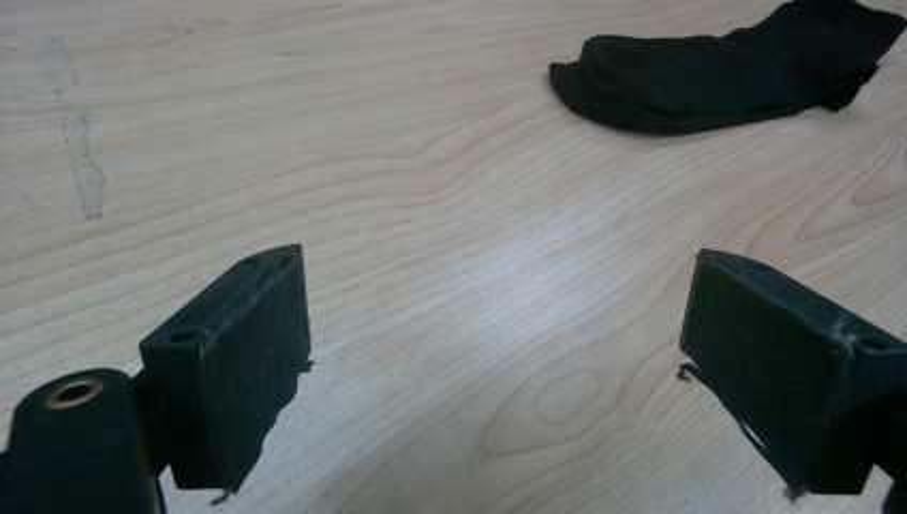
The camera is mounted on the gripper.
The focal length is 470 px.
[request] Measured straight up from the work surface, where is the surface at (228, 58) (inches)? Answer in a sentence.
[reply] Relative to the work surface, the height of the surface at (228, 58) is 0.0 in.
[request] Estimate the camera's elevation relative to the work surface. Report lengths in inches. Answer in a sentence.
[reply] The lens's height over the work surface is 5.0 in.
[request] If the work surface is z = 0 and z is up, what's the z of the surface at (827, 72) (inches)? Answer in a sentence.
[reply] The surface at (827, 72) is 0.7 in above the work surface.
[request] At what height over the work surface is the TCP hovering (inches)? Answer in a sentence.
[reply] To bring its tips level with the work surface, the hand must descend 1.5 in.
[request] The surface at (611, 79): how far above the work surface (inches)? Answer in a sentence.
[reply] Relative to the work surface, the height of the surface at (611, 79) is 0.8 in.
